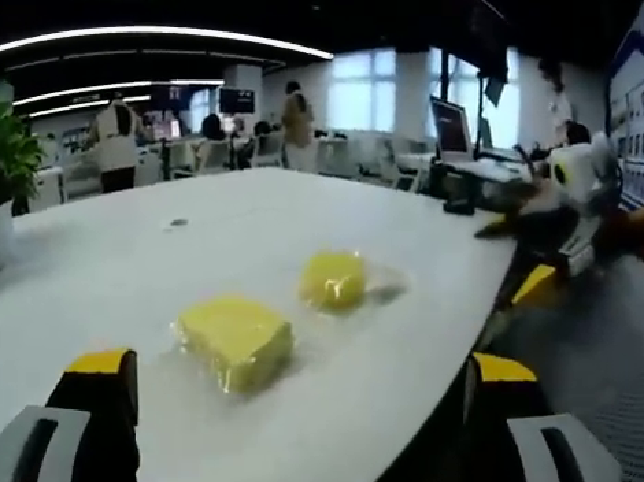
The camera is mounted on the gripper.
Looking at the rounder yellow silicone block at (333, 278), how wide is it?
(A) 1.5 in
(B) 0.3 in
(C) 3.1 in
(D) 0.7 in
C
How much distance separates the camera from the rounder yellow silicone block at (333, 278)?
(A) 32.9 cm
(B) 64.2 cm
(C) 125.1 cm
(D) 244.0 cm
A
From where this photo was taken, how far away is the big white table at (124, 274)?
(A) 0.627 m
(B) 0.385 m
B
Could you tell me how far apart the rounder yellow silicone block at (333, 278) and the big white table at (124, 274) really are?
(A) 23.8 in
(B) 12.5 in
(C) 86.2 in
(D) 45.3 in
B
